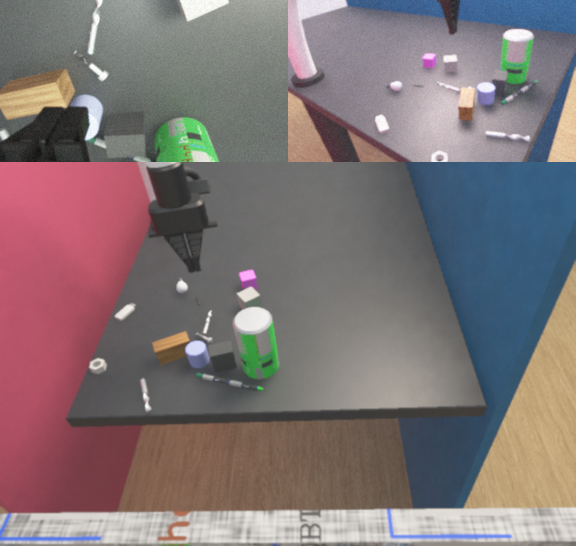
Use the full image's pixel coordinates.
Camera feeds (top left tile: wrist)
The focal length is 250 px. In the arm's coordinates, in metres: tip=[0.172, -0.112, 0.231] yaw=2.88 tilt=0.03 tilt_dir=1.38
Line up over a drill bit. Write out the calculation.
Drill bit: pixel (95, 20)
Where the gripper would land: (104, 37)
Error right in the picture: about -0.008 m
Error up in the picture: about 0.019 m
Picture right, in the arm's axes = (cos(yaw), sin(yaw)) = (cos(2.88), sin(2.88)) = (-0.966, 0.259)
Picture up, in the arm's axes = (-sin(yaw), cos(yaw)) = (-0.259, -0.966)
Move = error right * picture right + error up * picture up = -0.008 * (-0.966, 0.259) + 0.019 * (-0.259, -0.966) = (0.003, -0.020) m
Goal = tip + move = (0.172, -0.112) + (0.003, -0.020) = (0.175, -0.132) m
Distance to move = sqrt(0.003^2 + (-0.020)^2) = 0.02022 m
Lined up to begin with (within 0.02 m)? 0.02022 >= 0.02, so no
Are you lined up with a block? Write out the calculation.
Block: pixel (35, 94)
Where the gripper would land: (104, 37)
Error right in the picture: about -0.067 m
Error up in the picture: about -0.046 m
Picture right, in the arm's axes = (cos(yaw), sin(yaw)) = (cos(2.88), sin(2.88)) = (-0.966, 0.259)
Picture up, in the arm's axes = (-sin(yaw), cos(yaw)) = (-0.259, -0.966)
Move = error right * picture right + error up * picture up = -0.067 * (-0.966, 0.259) + (-0.046) * (-0.259, -0.966) = (0.077, 0.027) m
Goal = tip + move = (0.172, -0.112) + (0.077, 0.027) = (0.249, -0.085) m
Distance to move = sqrt(0.077^2 + 0.027^2) = 0.082 m
Lined up (within 0.02 m)? 0.082 >= 0.02, so no
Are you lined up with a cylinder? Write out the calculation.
Cylinder: pixel (93, 110)
Where the gripper would land: (104, 37)
Error right in the picture: about -0.014 m
Error up in the picture: about -0.071 m
Picture right, in the arm's axes = (cos(yaw), sin(yaw)) = (cos(2.88), sin(2.88)) = (-0.966, 0.259)
Picture up, in the arm's axes = (-sin(yaw), cos(yaw)) = (-0.259, -0.966)
Move = error right * picture right + error up * picture up = -0.014 * (-0.966, 0.259) + (-0.071) * (-0.259, -0.966) = (0.032, 0.065) m
Goal = tip + move = (0.172, -0.112) + (0.032, 0.065) = (0.204, -0.047) m
Distance to move = sqrt(0.032^2 + 0.065^2) = 0.072 m
Lined up (within 0.02 m)? 0.072 >= 0.02, so no
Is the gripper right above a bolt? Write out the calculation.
Bolt: pixel (92, 66)
Where the gripper would land: (104, 37)
Error right in the picture: about -0.014 m
Error up in the picture: about -0.028 m
Picture right, in the arm's axes = (cos(yaw), sin(yaw)) = (cos(2.88), sin(2.88)) = (-0.966, 0.259)
Picture up, in the arm's axes = (-sin(yaw), cos(yaw)) = (-0.259, -0.966)
Move = error right * picture right + error up * picture up = -0.014 * (-0.966, 0.259) + (-0.028) * (-0.259, -0.966) = (0.021, 0.023) m
Goal = tip + move = (0.172, -0.112) + (0.021, 0.023) = (0.193, -0.089) m
Distance to move = sqrt(0.021^2 + 0.023^2) = 0.031 m
Lined up (within 0.02 m)? 0.031 >= 0.02, so no
